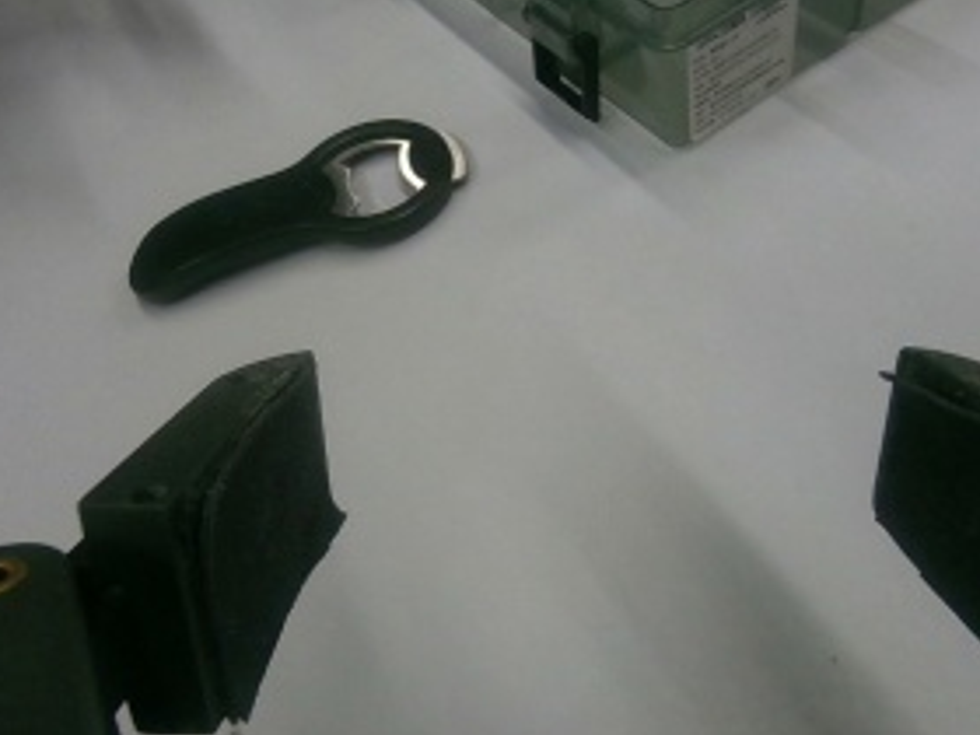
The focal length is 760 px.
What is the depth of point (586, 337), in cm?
17.8
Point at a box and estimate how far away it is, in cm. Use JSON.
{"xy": [687, 54], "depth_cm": 17.6}
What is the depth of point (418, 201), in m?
0.205
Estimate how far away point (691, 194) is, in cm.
19.4
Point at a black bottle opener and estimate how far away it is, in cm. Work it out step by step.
Pixel: (288, 211)
Edge pixels: (135, 263), (463, 153)
Span in pixels = sqrt((463 - 135)^2 + (263 - 153)^2) = 346 px
Physical span: about 9.6 cm
Distance from the camera = focal length * physical span / span in pixels = 760 * 9.6 / 346 = 21.1 cm
